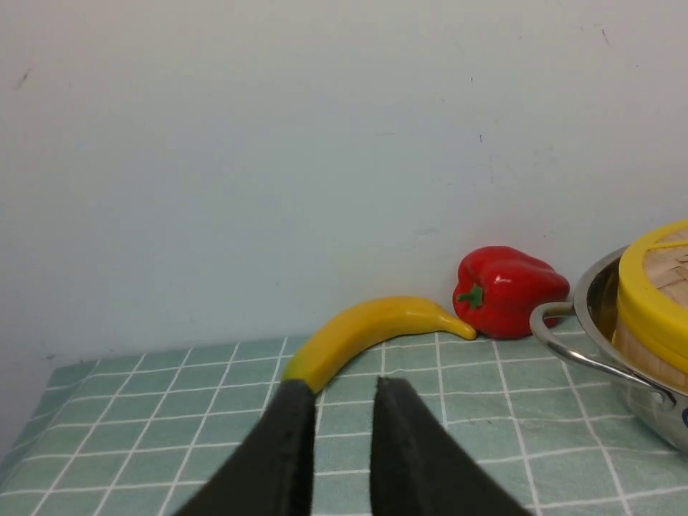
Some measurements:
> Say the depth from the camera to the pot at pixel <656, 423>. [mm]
Roughly 375 millimeters
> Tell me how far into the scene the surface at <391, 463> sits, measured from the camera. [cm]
Roughly 9.3 centimeters
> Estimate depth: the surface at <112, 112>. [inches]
Roughly 20.7 inches
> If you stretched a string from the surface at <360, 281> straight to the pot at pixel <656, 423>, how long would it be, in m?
Roughly 0.283 meters
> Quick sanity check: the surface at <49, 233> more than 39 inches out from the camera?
Nope
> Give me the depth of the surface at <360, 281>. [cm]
Roughly 59.4 centimeters
